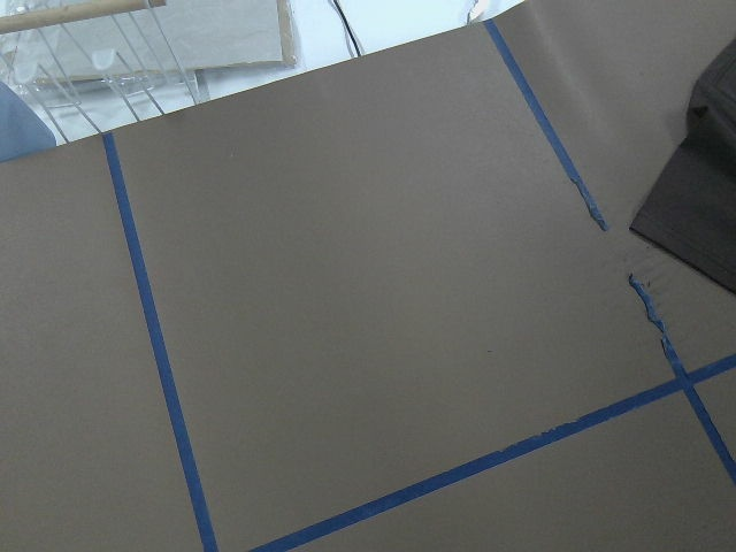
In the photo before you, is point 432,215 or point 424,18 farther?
point 424,18

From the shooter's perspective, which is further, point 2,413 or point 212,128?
point 212,128

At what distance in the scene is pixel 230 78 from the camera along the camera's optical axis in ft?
2.13

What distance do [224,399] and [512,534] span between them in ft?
0.82

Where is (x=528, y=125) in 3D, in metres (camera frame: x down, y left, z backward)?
(-0.149, -0.155, -0.520)

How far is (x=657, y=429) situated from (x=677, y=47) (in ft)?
1.28

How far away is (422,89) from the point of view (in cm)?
53.2

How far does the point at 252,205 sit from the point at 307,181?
0.183ft

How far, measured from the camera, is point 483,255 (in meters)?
0.48

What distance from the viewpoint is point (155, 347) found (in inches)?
17.71

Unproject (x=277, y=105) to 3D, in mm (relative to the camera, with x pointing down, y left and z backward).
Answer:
(-170, 89, -524)

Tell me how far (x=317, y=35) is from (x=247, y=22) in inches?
3.45

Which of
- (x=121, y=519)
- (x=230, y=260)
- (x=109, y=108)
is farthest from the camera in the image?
(x=109, y=108)

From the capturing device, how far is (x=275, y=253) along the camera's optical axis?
477mm

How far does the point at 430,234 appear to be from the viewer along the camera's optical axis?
0.48m

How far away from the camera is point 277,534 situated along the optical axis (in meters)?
0.41

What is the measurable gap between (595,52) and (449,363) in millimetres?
360

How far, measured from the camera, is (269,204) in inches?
19.35

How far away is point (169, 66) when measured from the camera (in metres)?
0.64

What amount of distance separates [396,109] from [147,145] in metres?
0.24

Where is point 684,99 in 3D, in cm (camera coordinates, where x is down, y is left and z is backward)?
(-17.9, -31.6, -53.2)

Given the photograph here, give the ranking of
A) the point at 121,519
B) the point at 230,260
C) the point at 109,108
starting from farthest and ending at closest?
the point at 109,108
the point at 230,260
the point at 121,519
